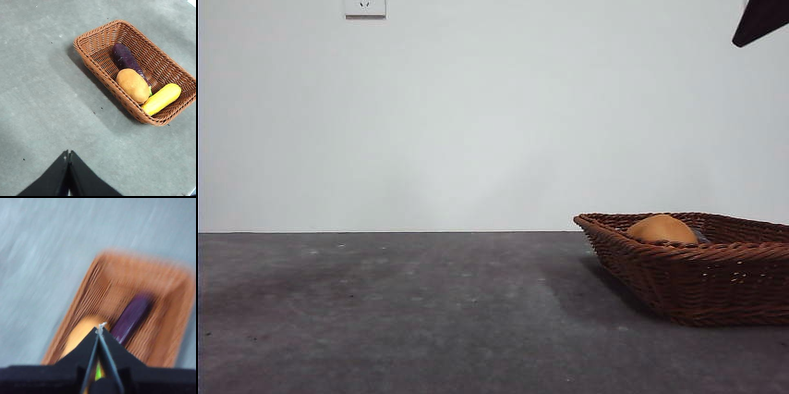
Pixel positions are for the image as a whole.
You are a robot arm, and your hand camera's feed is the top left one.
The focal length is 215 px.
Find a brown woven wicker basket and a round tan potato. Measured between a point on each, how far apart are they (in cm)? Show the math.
Brown woven wicker basket: pixel (93, 61), depth ≈ 50.2 cm
Round tan potato: pixel (134, 85), depth ≈ 48.9 cm
Offset across the image ≈ 10.8 cm
Depth offset = 50.2 - 48.9 = 1.3 cm
Distance = √(offset across the image² + depth offset²) = √(10.8² + 1.3²) = 10.9 cm
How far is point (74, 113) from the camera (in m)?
0.49
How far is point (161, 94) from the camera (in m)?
0.50
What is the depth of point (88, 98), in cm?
52.0
